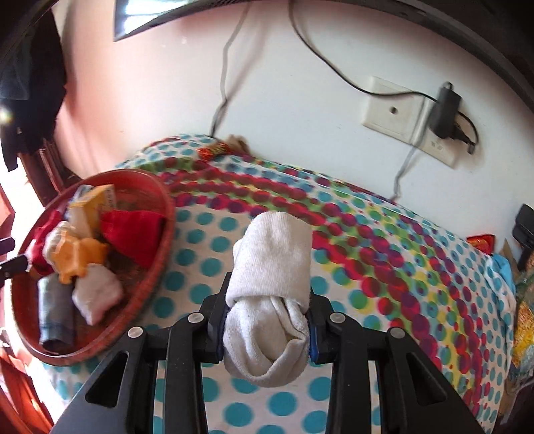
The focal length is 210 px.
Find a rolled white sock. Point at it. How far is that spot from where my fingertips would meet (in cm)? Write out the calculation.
Where the fingertips would meet: at (267, 283), depth ~ 12.9 cm
Rolled white sock: at (270, 277), depth ~ 8.5 cm
Forward = object depth - fingertip depth = 8.5 - 12.9 = -4.4 cm
Right of the fingertips ~ 0.1 cm
Down from the fingertips ~ -1.5 cm
Total distance = sqrt(forward**2 + right**2 + down**2) = sqrt((-4.4)**2 + 0.1**2 + (-1.5)**2) = 4.6 cm
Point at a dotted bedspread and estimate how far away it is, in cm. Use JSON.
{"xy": [384, 267], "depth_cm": 22.8}
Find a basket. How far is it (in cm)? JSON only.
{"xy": [157, 267], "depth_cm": 16.8}
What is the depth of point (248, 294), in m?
0.082
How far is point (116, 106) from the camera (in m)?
0.472
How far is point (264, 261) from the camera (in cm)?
9.0
